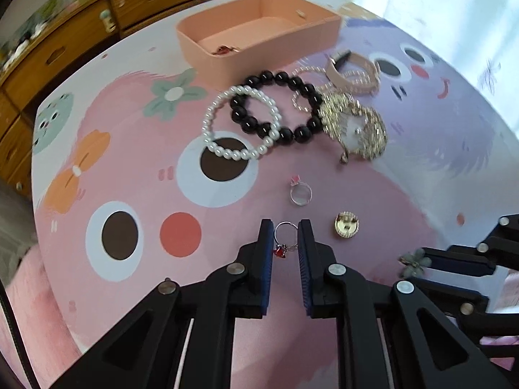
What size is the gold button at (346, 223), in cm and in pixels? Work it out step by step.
Physical span ≈ 2.0 cm
Edge pixels: (346, 211), (346, 238)
Apparent span = 238 - 211 = 27 px
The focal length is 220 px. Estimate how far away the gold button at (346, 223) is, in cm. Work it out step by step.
Depth = focal length · physical span / apparent span = 220 · 2.0 / 27 = 16.3 cm
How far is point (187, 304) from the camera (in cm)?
6.4
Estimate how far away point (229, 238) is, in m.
0.149
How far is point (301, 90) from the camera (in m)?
0.205
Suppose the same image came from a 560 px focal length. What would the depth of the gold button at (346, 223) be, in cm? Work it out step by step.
Depth = focal length · physical span / apparent span = 560 · 2.0 / 27 = 41.5 cm
